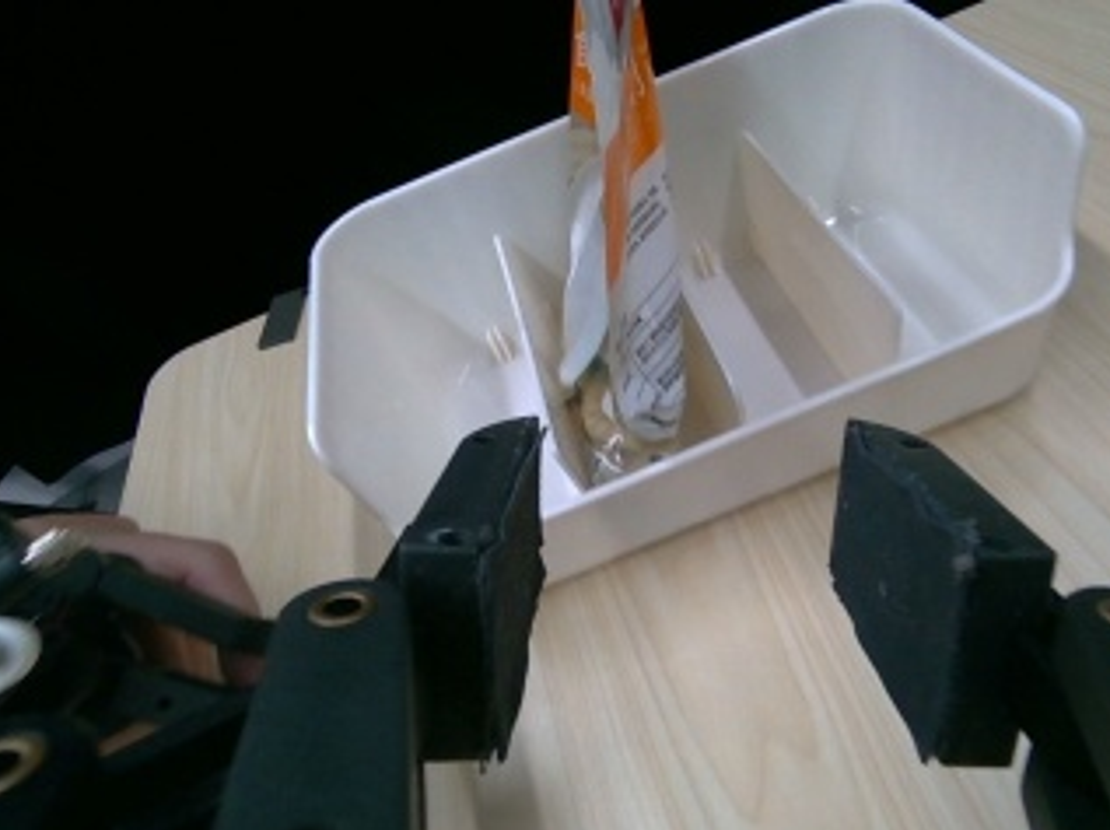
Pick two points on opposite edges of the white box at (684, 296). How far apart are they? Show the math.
Actual size ≈ 22.9 cm
Endpoints: (316, 447), (1085, 133)
Size in pixels = √((1085 - 316)² + (447 - 133)²) = 831 px
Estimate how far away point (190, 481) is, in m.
0.37
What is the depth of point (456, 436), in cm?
32.3
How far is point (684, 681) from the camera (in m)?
0.23
